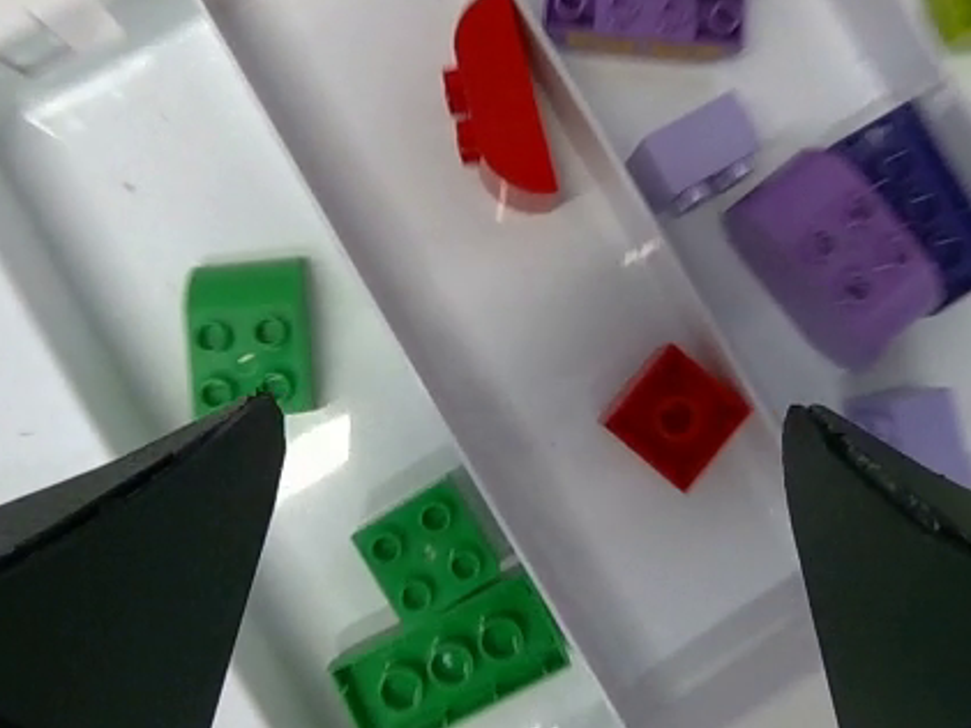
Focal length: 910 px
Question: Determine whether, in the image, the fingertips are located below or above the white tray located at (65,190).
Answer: below

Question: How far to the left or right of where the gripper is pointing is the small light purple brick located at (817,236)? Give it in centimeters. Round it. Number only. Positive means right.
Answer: 8

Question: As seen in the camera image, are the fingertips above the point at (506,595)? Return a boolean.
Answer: true

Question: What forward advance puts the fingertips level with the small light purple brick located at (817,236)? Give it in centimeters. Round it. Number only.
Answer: 10

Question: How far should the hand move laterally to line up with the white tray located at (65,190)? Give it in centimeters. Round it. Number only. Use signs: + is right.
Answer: -15

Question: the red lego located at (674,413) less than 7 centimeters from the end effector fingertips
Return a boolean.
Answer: false

